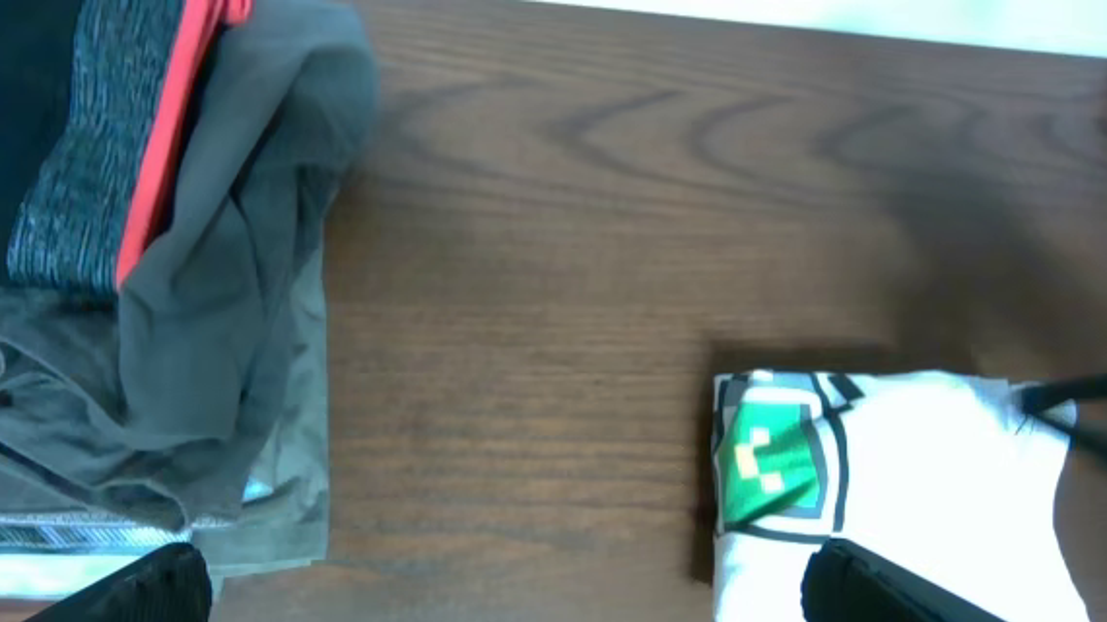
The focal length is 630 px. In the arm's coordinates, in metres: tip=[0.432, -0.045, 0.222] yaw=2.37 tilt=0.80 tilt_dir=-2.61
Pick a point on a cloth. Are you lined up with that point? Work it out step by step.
Cloth: at (900, 463)
Where the gripper would land if it went straight down: (385, 557)
Offset right in the image ≈ 0.247 m
Offset up in the image ≈ 0.047 m
Image right, in the arm's axes = (cos(yaw), sin(yaw)) = (cos(2.37), sin(2.37)) = (-0.717, 0.697)
Image up, in the arm's axes = (-sin(yaw), cos(yaw)) = (-0.697, -0.717)
Move = offset right · image right + offset up · image up = 0.247 · (-0.717, 0.697) + 0.047 · (-0.697, -0.717) = (-0.210, 0.138) m
Target = tip + move = (0.432, -0.045) + (-0.210, 0.138) = (0.222, 0.093) m
Length of the move = √((-0.210)² + 0.138²) = 0.251 m
Lined up (within 0.02 m)? 0.251 ≥ 0.02, so no
